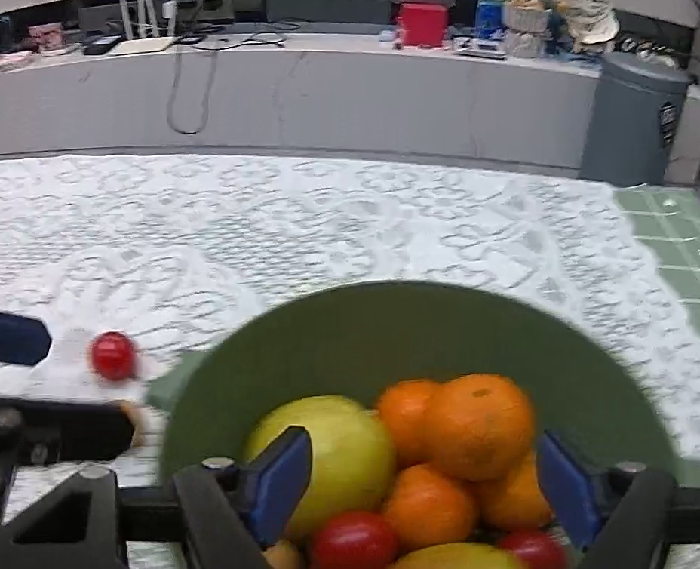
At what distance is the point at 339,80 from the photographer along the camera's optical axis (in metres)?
1.538

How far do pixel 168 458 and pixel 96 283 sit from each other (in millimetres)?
266

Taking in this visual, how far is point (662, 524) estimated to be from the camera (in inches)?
2.74

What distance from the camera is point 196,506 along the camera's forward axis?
0.270 feet

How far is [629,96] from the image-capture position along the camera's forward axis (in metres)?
1.254

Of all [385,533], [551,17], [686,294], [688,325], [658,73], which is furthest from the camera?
[551,17]

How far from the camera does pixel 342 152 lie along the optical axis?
165.9 cm

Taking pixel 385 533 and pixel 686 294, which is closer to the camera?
pixel 385 533

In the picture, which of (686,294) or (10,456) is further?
(686,294)

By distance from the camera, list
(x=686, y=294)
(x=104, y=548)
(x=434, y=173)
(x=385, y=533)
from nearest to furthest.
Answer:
(x=104, y=548) < (x=385, y=533) < (x=686, y=294) < (x=434, y=173)

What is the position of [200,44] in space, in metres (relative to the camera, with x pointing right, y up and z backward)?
(-0.474, 0.726, -1.582)

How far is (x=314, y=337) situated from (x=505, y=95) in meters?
1.437

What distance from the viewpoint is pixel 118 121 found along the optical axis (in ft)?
5.421

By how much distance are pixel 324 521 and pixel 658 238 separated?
1.405 feet

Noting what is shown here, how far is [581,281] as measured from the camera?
417 mm

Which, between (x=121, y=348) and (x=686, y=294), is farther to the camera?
(x=686, y=294)

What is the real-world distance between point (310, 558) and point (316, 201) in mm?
363

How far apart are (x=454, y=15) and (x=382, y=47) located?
32.1cm

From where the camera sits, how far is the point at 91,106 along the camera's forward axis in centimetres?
163.1

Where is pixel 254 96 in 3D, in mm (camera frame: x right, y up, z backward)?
(-290, 549, -1586)

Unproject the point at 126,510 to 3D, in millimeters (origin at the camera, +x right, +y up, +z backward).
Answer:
(-39, -37, -85)

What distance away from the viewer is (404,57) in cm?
148.6

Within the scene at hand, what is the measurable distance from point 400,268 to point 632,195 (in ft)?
0.986
